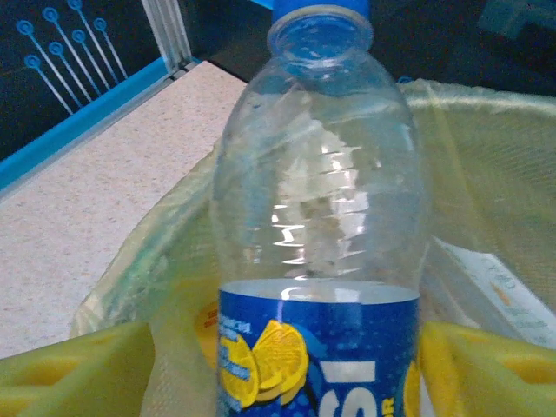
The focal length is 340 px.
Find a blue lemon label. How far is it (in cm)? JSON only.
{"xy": [311, 347], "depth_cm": 7.3}
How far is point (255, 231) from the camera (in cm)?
9.5
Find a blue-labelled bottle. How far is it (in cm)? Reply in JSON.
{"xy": [321, 201], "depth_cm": 9.1}
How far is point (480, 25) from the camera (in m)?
0.287
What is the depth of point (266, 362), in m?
0.075
